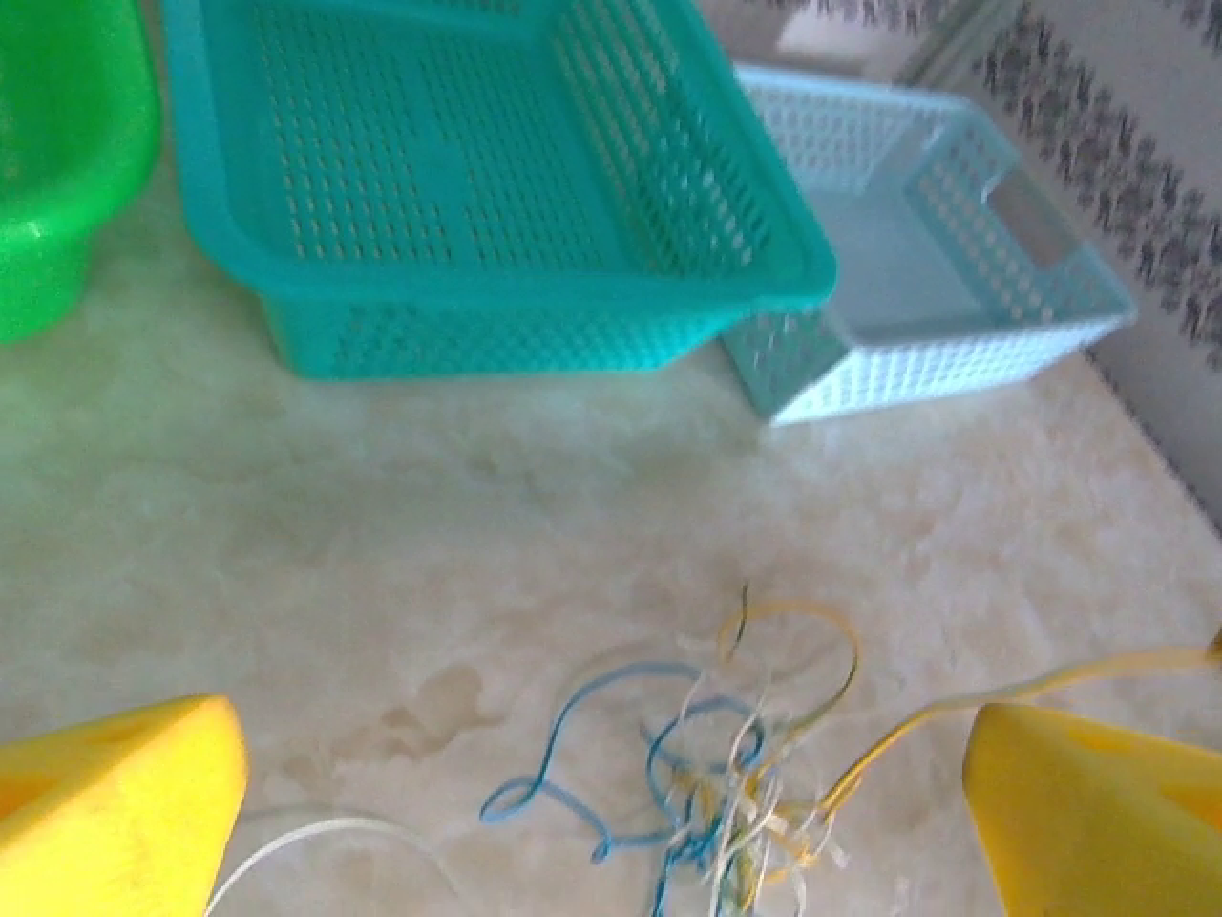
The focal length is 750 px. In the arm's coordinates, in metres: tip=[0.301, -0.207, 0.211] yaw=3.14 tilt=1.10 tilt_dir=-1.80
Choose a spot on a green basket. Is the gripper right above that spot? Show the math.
Green basket: at (79, 85)
Going straight down, the gripper lands at: (358, 877)
Gap right in the image ≈ -0.156 m
Gap up in the image ≈ 0.244 m
Image right, in the arm's axes = (cos(yaw), sin(yaw)) = (cos(3.14), sin(3.14)) = (-1.000, 0.002)
Image up, in the arm's axes = (-sin(yaw), cos(yaw)) = (-0.002, -1.000)
Move = gap right × image right + gap up × image up = -0.156 × (-1.000, 0.002) + 0.244 × (-0.002, -1.000) = (0.156, -0.244) m
Target = tip + move = (0.301, -0.207) + (0.156, -0.244) = (0.457, -0.451) m
Distance to move = √(0.156² + (-0.244)²) = 0.290 m
Lined up (within 0.02 m)? 0.290 ≥ 0.02, so no
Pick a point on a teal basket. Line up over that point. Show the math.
Teal basket: at (447, 186)
Going straight down, the gripper lands at: (358, 877)
Gap right in the image ≈ -0.015 m (measured parallel to the ground, though from here the point appears right of the landing spot)
Gap up in the image ≈ 0.334 m
Image right, in the arm's axes = (cos(yaw), sin(yaw)) = (cos(3.14), sin(3.14)) = (-1.000, 0.002)
Image up, in the arm's axes = (-sin(yaw), cos(yaw)) = (-0.002, -1.000)
Move = gap right × image right + gap up × image up = -0.015 × (-1.000, 0.002) + 0.334 × (-0.002, -1.000) = (0.014, -0.334) m
Target = tip + move = (0.301, -0.207) + (0.014, -0.334) = (0.315, -0.541) m
Distance to move = √(0.014² + (-0.334)²) = 0.334 m
Already lined up (within 0.02 m)? 0.334 ≥ 0.02, so no
